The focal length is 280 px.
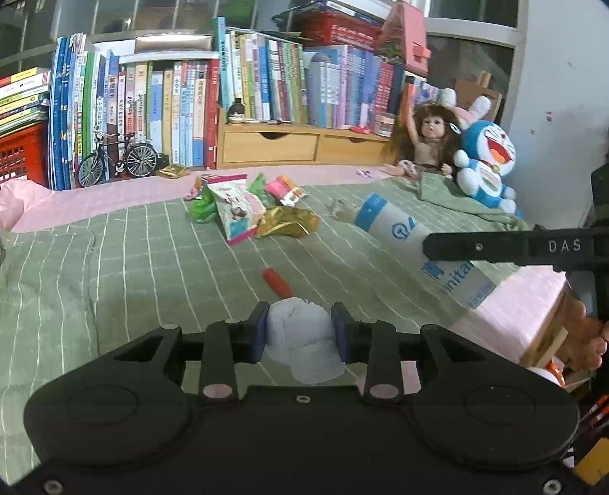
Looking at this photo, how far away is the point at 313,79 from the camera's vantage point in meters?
0.61

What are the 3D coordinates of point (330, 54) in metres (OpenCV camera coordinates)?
(0.070, -0.457, 0.593)

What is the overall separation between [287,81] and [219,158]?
25.7cm

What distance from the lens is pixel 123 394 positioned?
1.94 inches

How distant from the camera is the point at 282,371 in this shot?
19.4 centimetres

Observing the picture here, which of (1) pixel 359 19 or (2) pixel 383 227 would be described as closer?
(2) pixel 383 227

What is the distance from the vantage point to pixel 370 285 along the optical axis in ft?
0.98

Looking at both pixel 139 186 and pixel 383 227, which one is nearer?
pixel 383 227

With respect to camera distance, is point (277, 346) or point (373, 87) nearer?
point (277, 346)

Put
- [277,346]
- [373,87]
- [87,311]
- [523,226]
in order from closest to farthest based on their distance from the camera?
[277,346], [87,311], [523,226], [373,87]

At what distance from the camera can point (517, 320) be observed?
27.1 centimetres

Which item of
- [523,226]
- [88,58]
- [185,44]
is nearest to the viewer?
[88,58]

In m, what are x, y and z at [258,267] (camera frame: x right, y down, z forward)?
(-0.045, 0.028, 0.296)

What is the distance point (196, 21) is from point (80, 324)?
2.624 ft

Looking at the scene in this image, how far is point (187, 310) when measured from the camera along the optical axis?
0.744 feet

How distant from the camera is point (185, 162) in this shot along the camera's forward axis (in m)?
0.56

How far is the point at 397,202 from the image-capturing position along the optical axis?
0.53 meters

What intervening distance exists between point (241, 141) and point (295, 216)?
0.31 metres

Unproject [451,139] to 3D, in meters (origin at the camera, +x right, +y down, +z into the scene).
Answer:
(0.380, -0.257, 0.627)

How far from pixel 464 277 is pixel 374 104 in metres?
0.69

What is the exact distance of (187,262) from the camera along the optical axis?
0.923 ft

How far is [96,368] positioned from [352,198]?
19.29 inches

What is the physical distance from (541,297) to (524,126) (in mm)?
526
